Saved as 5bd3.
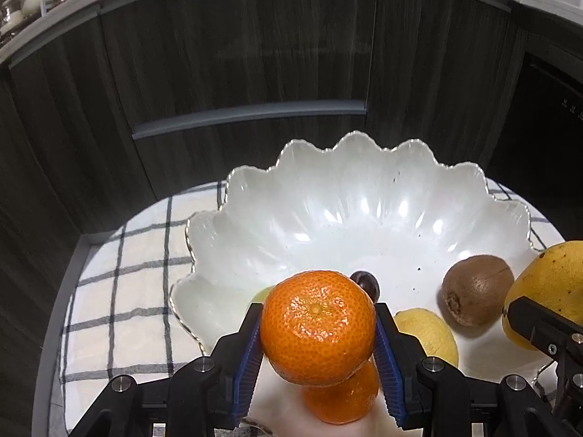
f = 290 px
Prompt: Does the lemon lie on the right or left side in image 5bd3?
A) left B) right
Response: B)

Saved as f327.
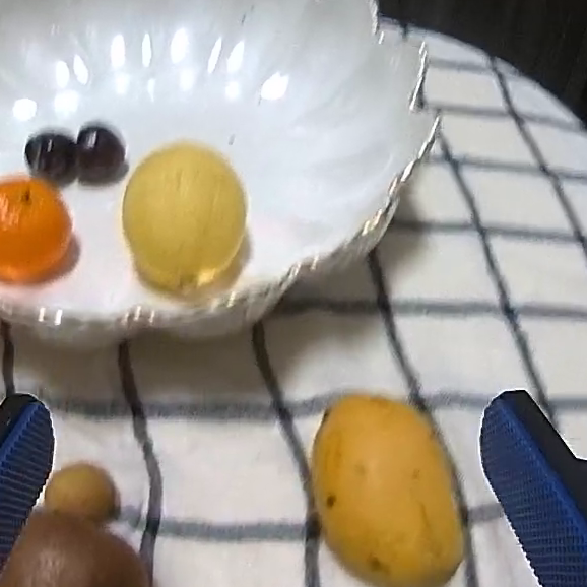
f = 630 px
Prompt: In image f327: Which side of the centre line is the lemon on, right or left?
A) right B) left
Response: B)

